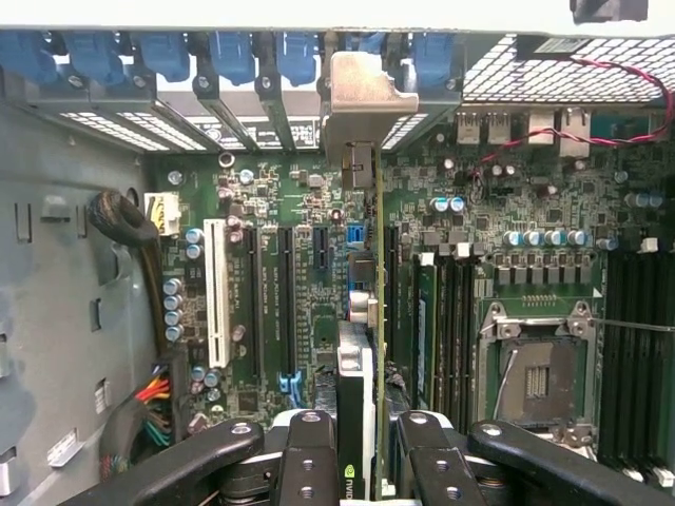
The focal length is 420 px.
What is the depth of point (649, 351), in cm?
26.4
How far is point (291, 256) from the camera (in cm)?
24.5
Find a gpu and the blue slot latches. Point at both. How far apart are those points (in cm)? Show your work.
Gpu: at (354, 422), depth ≈ 12.4 cm
Blue slot latches: at (233, 54), depth ≈ 12.2 cm
Gap across the image ≈ 11.5 cm
Depth gap = 12.4 - 12.2 = 0.2 cm
Total distance = sqrt(gap across the image^2 + depth gap^2) = sqrt(11.5^2 + 0.2^2) = 11.5 cm
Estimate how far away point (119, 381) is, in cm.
20.9
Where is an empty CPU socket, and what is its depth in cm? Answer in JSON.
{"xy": [537, 368], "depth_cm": 26.2}
